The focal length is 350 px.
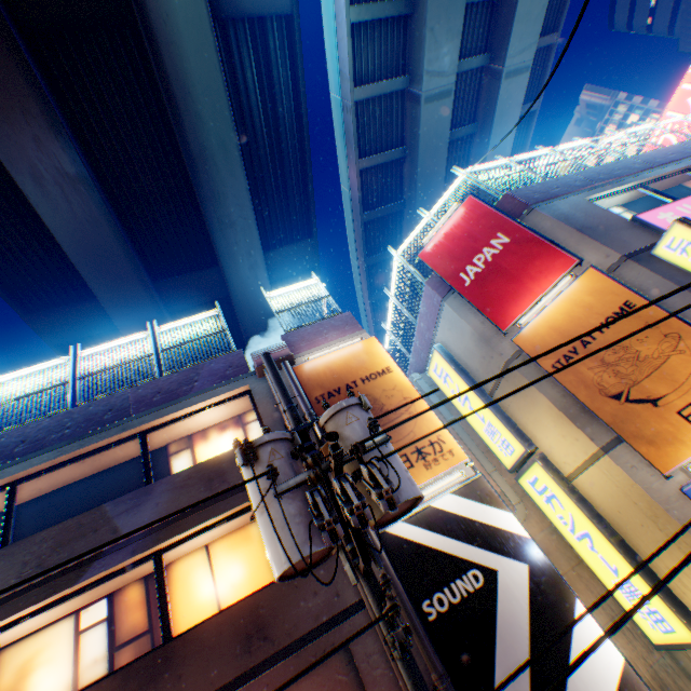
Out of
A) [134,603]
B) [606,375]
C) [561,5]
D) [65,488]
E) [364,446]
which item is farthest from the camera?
[561,5]

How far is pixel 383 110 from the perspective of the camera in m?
19.6

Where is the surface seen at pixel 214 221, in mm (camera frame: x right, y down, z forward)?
(-7173, -6759, 18891)

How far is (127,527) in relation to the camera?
7113 mm

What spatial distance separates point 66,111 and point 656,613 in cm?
2570

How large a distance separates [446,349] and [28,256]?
20961 mm

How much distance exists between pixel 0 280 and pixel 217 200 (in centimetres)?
1186

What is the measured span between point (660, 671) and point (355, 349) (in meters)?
10.6

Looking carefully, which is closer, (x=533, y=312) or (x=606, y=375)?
(x=606, y=375)

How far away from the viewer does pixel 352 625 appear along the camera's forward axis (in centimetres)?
602

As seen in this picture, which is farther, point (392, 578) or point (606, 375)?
point (606, 375)

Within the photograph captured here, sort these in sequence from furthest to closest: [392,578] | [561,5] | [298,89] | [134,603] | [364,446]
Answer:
[561,5] > [298,89] > [134,603] > [392,578] > [364,446]

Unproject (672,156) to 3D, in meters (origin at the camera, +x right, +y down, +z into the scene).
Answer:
(12.19, -7.07, 12.90)

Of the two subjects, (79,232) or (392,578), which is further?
(79,232)

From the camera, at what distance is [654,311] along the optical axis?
309 inches

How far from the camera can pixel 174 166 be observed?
17734mm

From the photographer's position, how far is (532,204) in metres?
10.6

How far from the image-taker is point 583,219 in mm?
9930

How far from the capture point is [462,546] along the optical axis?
6.62 meters

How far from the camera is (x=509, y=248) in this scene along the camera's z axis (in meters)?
10.4

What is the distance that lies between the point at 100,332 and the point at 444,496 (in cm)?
2283

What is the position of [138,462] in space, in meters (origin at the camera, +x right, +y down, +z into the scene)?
(-5.47, 3.10, 9.14)

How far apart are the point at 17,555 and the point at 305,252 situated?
832 inches
